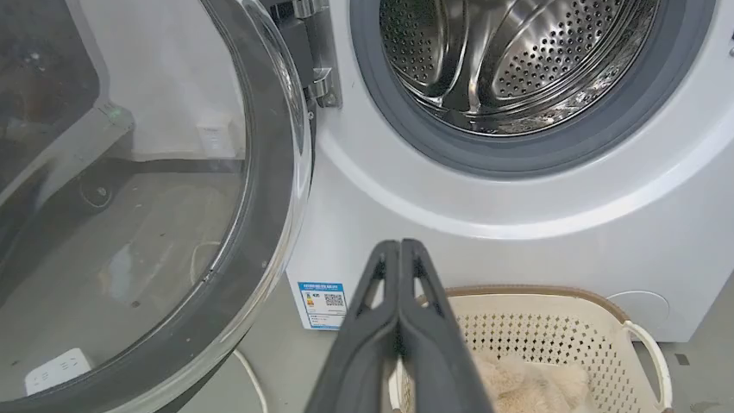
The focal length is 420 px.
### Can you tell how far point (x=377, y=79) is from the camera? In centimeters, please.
approx. 45.5cm

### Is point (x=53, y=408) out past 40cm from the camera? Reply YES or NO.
NO

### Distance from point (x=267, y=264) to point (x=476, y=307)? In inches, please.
approx. 14.0in

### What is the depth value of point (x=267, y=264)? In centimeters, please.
approx. 31.7cm

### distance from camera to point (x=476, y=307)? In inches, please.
approx. 22.6in

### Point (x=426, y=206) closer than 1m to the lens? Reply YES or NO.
YES

